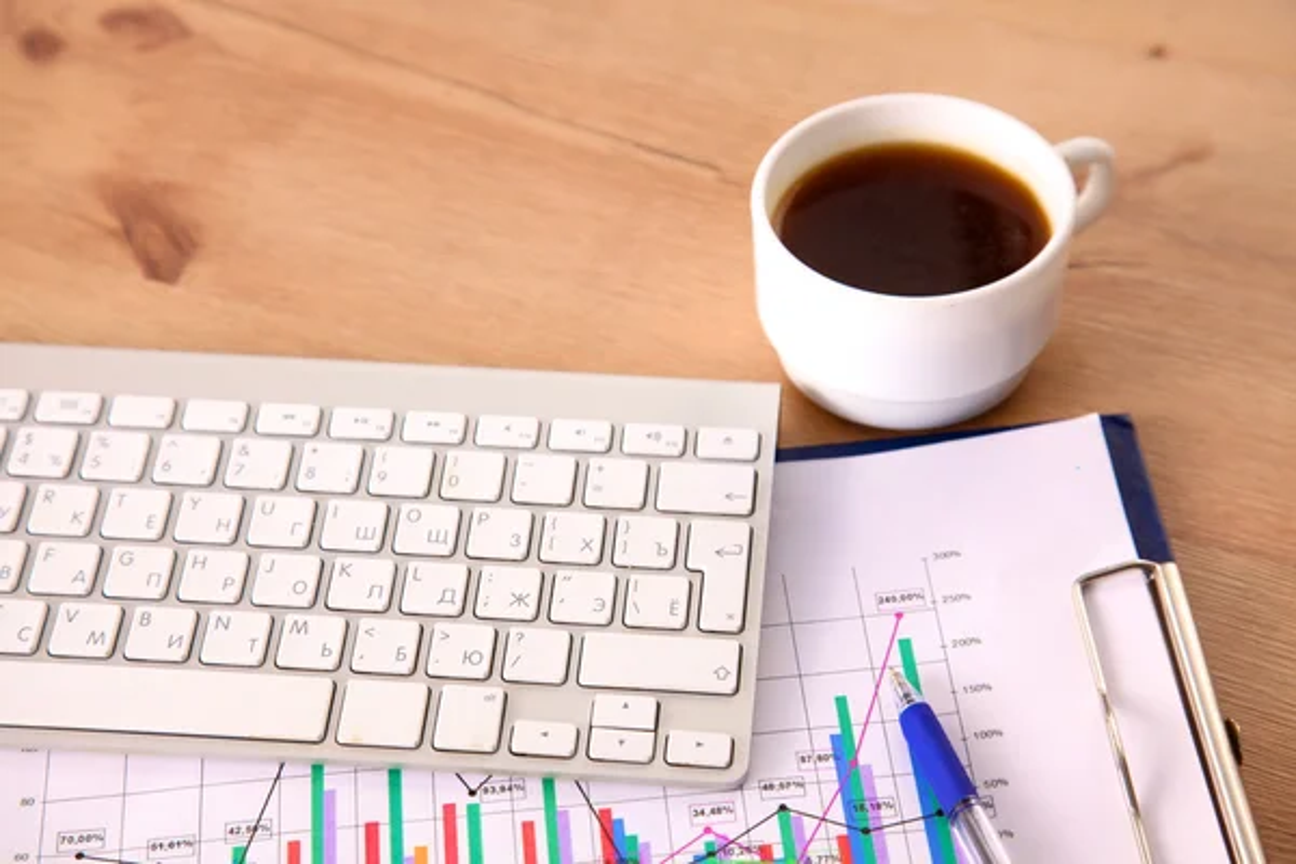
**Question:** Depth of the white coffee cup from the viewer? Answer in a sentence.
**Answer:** That's 54.2 cm.

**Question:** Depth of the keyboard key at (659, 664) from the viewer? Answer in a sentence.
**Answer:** That's 53.8 cm.

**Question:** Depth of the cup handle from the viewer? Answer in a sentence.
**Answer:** That's 57.9 cm.

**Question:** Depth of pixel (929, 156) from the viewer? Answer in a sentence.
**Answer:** That's 58.4 cm.

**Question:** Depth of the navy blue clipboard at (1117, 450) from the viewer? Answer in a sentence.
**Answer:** That's 56.9 cm.

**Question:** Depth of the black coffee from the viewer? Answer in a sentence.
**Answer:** That's 57.6 cm.

